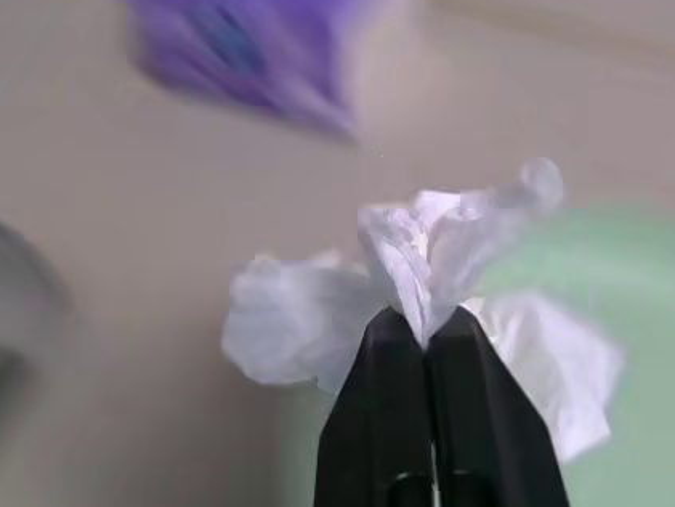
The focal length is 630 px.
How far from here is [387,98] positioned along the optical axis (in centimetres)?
32.4

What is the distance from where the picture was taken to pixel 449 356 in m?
0.106

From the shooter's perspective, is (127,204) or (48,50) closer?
(127,204)

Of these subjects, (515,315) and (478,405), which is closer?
(478,405)

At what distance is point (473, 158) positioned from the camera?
0.968 ft

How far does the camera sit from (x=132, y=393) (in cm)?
21.2

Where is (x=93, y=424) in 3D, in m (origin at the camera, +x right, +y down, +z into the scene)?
(-0.078, 0.055, 0.204)

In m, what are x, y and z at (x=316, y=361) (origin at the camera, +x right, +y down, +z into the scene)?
(-0.004, 0.023, 0.134)

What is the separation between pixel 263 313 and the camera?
138mm

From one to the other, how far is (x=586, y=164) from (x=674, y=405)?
13.3cm

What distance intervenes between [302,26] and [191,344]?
0.150 metres

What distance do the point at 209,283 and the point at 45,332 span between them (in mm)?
60

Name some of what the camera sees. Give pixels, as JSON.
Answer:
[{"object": "tissue", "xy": [424, 262]}]

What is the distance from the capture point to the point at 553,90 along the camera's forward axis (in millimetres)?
330

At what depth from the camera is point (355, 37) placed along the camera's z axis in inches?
11.12

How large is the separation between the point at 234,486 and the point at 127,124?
7.99 inches

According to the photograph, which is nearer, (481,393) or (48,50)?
(481,393)

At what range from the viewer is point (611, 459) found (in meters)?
0.182
